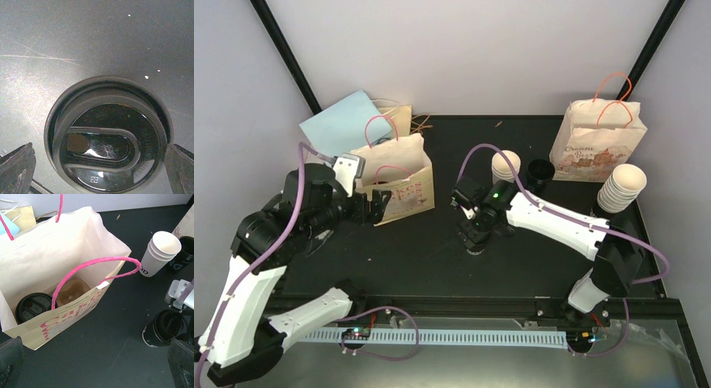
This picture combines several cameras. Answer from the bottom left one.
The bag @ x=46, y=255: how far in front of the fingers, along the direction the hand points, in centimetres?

23.7

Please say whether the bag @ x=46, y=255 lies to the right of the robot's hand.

No.

